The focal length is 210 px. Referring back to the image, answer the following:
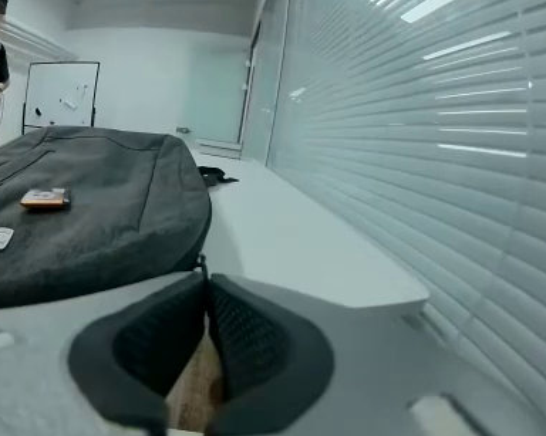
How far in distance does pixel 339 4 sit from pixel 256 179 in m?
0.56

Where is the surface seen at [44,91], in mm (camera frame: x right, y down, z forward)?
(-2854, -1516, 1410)

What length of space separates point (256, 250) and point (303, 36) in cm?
83.3

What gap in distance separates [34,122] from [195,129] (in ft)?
7.71

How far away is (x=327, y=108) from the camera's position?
1.711ft

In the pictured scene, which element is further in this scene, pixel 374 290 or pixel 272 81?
pixel 272 81

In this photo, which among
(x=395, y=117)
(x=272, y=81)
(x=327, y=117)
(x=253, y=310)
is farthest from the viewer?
(x=272, y=81)

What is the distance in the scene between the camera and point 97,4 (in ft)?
5.03

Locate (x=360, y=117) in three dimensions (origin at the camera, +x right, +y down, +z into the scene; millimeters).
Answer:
(183, -190, 402)

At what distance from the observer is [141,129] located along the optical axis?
2.50 meters

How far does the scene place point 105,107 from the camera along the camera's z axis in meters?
2.23

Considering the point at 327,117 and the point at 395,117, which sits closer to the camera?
the point at 395,117

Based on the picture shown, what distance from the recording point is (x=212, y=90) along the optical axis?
8.303ft

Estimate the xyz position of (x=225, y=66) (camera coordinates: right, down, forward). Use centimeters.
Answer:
(-56.2, -209.0, 244.7)

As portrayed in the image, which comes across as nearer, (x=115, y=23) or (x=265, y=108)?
(x=265, y=108)

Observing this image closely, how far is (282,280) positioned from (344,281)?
0.210ft

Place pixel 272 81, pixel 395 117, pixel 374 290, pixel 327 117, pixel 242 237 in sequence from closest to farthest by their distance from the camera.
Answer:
1. pixel 374 290
2. pixel 242 237
3. pixel 395 117
4. pixel 327 117
5. pixel 272 81

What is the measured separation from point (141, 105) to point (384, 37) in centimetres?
318.0

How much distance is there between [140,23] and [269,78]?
277.6 cm

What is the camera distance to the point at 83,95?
5.287 feet

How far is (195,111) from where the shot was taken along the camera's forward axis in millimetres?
2586

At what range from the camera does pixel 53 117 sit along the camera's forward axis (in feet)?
5.19

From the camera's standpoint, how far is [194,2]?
1972 mm
